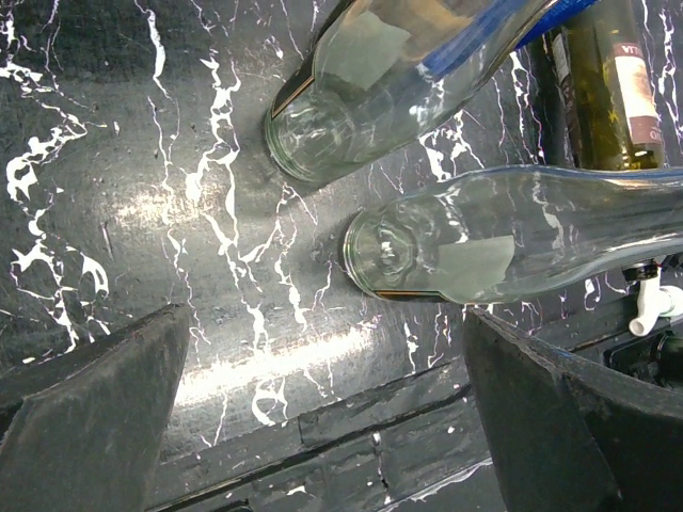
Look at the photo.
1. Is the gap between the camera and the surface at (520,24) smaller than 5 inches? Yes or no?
No.
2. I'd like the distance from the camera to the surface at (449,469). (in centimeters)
41.1 centimeters.
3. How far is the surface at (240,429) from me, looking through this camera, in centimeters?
33.4 centimeters.
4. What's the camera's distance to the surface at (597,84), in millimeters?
444 millimeters.
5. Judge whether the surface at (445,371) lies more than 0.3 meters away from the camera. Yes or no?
Yes.
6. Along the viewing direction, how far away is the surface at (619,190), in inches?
7.9 inches.
